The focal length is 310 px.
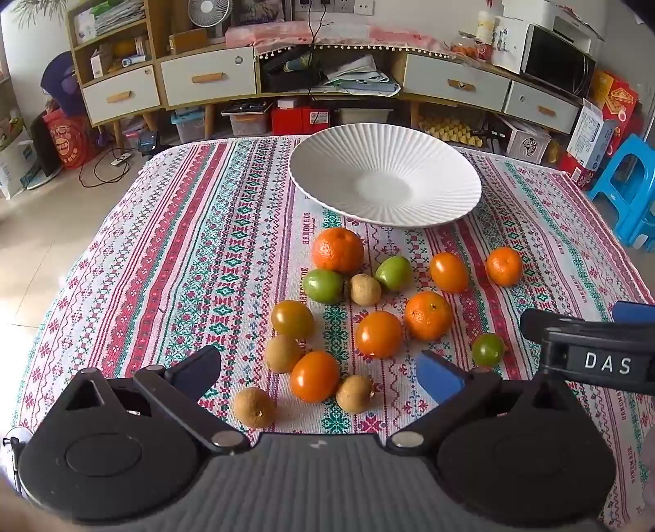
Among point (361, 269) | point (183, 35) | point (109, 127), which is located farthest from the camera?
point (109, 127)

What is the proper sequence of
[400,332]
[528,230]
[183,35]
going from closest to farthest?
[400,332] < [528,230] < [183,35]

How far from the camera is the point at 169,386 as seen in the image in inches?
3.20

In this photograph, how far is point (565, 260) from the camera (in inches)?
10.92

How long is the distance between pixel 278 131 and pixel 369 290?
1.06 metres

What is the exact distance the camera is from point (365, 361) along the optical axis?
0.707ft

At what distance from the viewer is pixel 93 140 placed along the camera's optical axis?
1.02 metres

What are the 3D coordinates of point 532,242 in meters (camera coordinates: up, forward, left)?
(0.044, 0.295, -0.253)

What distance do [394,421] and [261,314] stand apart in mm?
131

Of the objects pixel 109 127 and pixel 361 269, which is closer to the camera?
pixel 361 269

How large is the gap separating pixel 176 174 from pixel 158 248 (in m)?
0.15

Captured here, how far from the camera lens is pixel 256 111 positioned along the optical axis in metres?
1.02

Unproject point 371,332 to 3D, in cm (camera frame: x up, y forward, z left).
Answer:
(-3.6, 20.5, -3.7)

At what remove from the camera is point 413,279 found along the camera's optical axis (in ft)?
0.85

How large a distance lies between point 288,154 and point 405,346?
0.31 metres

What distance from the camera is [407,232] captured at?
29.2 centimetres

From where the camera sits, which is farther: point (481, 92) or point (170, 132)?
point (170, 132)

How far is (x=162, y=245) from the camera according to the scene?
290mm

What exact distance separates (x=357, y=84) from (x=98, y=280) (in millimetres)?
1047

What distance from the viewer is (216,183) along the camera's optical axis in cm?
35.6

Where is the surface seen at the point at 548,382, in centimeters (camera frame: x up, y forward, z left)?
(-3.3, 7.4, -7.5)

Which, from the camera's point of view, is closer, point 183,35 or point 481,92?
point 183,35

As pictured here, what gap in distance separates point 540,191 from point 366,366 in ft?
1.34
